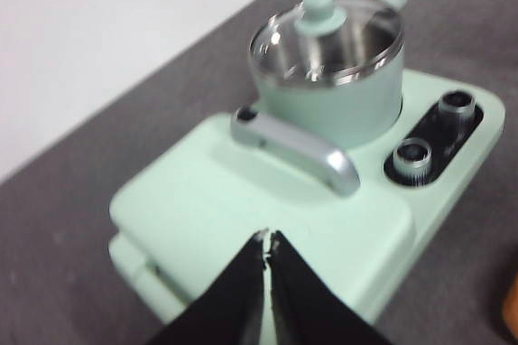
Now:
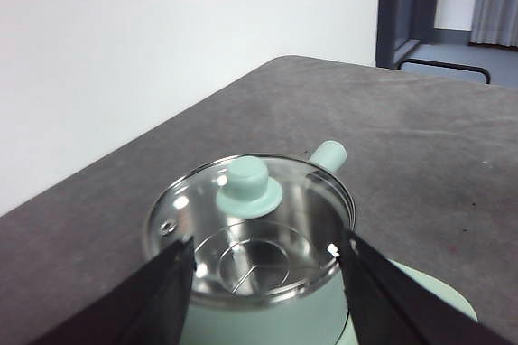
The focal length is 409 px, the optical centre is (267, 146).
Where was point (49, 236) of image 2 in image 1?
[175, 91]
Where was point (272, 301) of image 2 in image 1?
[338, 84]
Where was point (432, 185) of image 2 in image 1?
[496, 29]
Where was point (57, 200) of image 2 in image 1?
[176, 68]
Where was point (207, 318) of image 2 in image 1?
[295, 100]
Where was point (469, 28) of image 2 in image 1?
out of view
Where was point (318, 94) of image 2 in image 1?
out of view
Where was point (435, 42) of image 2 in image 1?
out of view
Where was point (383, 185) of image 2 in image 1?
[448, 34]
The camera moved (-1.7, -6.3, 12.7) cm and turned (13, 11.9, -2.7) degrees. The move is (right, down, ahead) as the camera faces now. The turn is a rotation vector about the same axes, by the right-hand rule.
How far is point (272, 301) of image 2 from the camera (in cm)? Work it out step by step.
In image 1: (338, 84)
Lens distortion: small
With the camera's turn undone = (338, 84) rotated by (-13, -11.9, 2.7) degrees = (252, 179)
Shift in y = 179 - 301 = -122 px
Pixels from centre = 179 - 146 = 33 px
Depth = (focal length * move down - pixels from centre * move ahead) / shift = (409 * (-6.3) - 33 * 12.7) / (-122) = (-2576.7 - 419.1) / (-122) = -2995.8 / (-122) = 24.6 cm
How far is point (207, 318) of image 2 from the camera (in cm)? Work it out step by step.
In image 1: (295, 100)
Lens distortion: small
With the camera's turn undone = (295, 100) rotated by (-13, -11.9, 2.7) degrees = (209, 193)
Shift in y = 193 - 318 = -125 px
Pixels from centre = 193 - 146 = 47 px
Depth = (focal length * move down - pixels from centre * move ahead) / shift = (409 * (-6.3) - 47 * 12.7) / (-125) = (-2576.7 - 596.9) / (-125) = -3173.6 / (-125) = 25.4 cm
